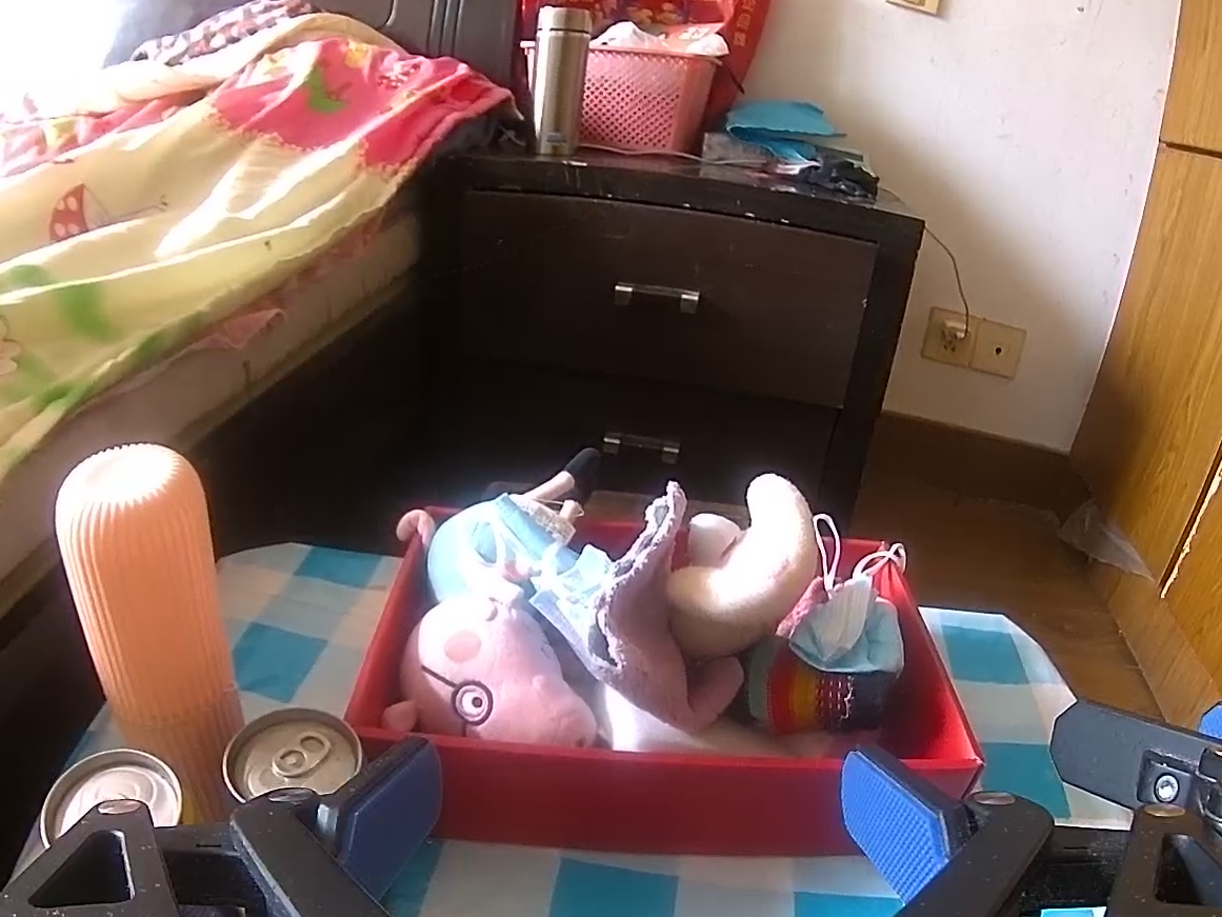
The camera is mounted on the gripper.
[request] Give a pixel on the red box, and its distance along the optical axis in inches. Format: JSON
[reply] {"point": [649, 797], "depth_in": 13.0}
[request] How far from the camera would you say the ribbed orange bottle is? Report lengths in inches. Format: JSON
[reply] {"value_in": 9.0}
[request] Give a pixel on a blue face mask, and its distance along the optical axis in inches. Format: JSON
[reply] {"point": [844, 629], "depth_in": 14.8}
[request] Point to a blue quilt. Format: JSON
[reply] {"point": null}
